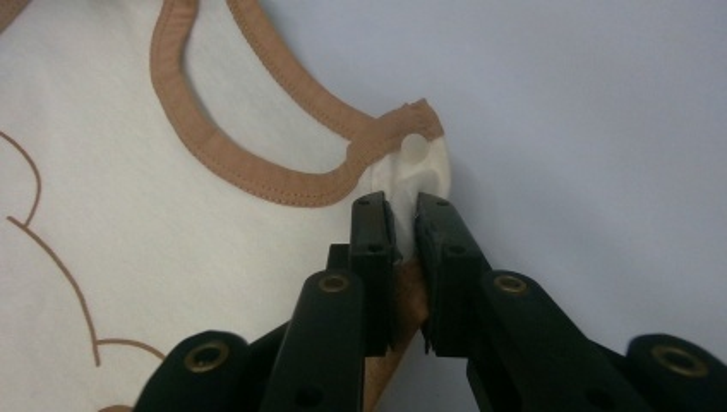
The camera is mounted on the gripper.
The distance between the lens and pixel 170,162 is 136 mm.
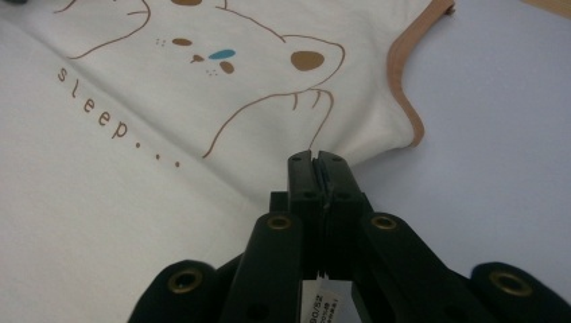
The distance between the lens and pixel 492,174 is 150 mm.
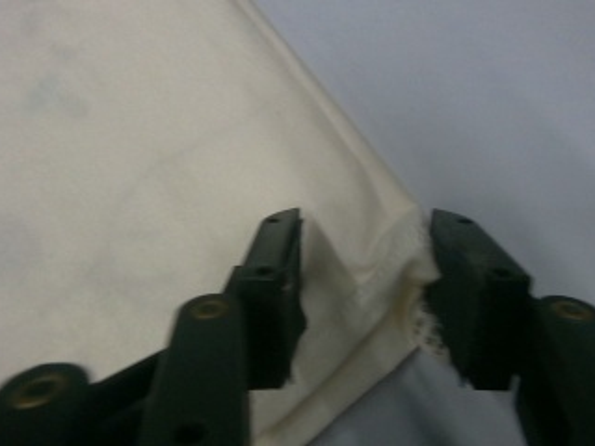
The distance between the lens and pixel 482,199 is 110 mm.
